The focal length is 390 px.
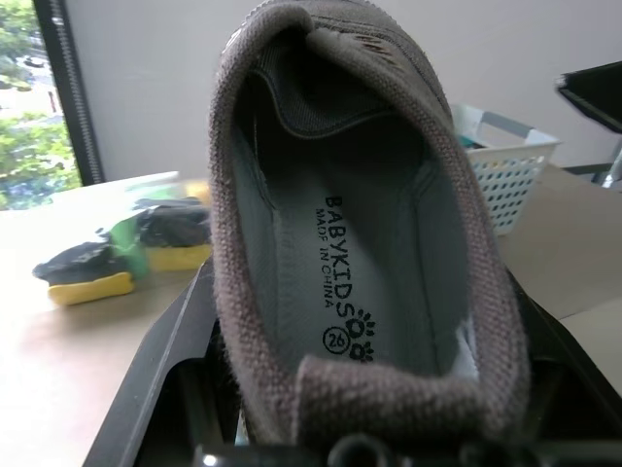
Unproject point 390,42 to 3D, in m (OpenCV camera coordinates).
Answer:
(0.018, -0.044, 0.086)

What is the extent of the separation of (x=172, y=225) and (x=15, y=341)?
0.559ft

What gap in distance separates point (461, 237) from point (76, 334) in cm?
38.3

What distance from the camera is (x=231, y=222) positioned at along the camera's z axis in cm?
6.1

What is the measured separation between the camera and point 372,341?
9.9 centimetres

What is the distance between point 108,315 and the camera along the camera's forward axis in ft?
1.216

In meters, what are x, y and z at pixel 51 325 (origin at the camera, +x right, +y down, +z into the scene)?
(-0.248, 0.084, 0.356)

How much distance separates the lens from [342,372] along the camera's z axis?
0.060 meters

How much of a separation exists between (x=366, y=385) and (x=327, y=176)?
7.2cm

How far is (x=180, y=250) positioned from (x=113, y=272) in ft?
0.229

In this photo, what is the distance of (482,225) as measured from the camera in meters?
0.061

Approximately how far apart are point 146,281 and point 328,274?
0.346m

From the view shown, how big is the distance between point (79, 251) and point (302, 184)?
344 mm

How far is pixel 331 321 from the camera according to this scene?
4.00 inches

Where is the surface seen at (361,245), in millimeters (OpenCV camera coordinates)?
(14, 3, 113)

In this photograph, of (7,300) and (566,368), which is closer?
(566,368)

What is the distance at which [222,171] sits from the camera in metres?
0.063

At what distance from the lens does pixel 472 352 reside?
64 millimetres

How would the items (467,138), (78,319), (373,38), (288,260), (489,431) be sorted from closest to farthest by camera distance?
(489,431), (373,38), (288,260), (78,319), (467,138)

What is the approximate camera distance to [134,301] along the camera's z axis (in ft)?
1.280

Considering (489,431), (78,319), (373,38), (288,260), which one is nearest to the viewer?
(489,431)

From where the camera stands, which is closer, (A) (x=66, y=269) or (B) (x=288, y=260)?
(B) (x=288, y=260)

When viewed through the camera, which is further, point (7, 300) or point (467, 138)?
point (467, 138)
